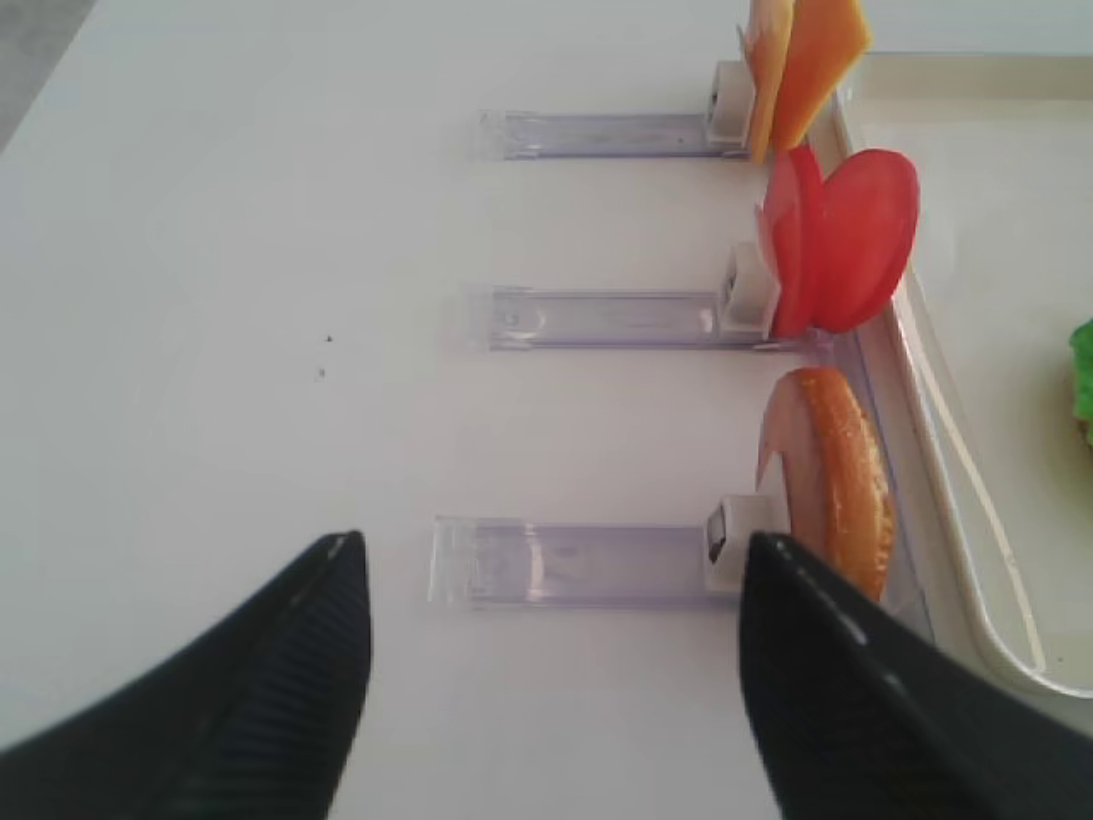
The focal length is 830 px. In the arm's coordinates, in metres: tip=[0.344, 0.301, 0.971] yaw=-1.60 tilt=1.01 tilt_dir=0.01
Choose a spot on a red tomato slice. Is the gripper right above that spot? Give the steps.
Red tomato slice: pixel (871, 195)
Going straight down, the gripper lands at: (581, 812)
Offset right in the image ≈ 0.127 m
Offset up in the image ≈ 0.215 m
Image right, in the arm's axes = (cos(yaw), sin(yaw)) = (cos(-1.60), sin(-1.60)) = (-0.029, -1.000)
Image up, in the arm's axes = (-sin(yaw), cos(yaw)) = (1.000, -0.029)
Move = offset right × image right + offset up × image up = 0.127 × (-0.029, -1.000) + 0.215 × (1.000, -0.029) = (0.211, -0.133) m
New position = tip + move = (0.344, 0.301) + (0.211, -0.133) = (0.555, 0.168) m
Distance to move = √(0.211² + (-0.133)²) = 0.249 m
Lined up (within 0.02 m)? 0.249 ≥ 0.02, so no
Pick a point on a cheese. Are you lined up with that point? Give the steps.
Cheese: pixel (829, 38)
Going straight down, the gripper lands at: (581, 812)
Offset right in the image ≈ 0.130 m
Offset up in the image ≈ 0.321 m
Image right, in the arm's axes = (cos(yaw), sin(yaw)) = (cos(-1.60), sin(-1.60)) = (-0.029, -1.000)
Image up, in the arm's axes = (-sin(yaw), cos(yaw)) = (1.000, -0.029)
Move = offset right × image right + offset up × image up = 0.130 × (-0.029, -1.000) + 0.321 × (1.000, -0.029) = (0.317, -0.139) m
New position = tip + move = (0.344, 0.301) + (0.317, -0.139) = (0.661, 0.162) m
Distance to move = √(0.317² + (-0.139)²) = 0.346 m
Lined up (within 0.02 m)? 0.346 ≥ 0.02, so no
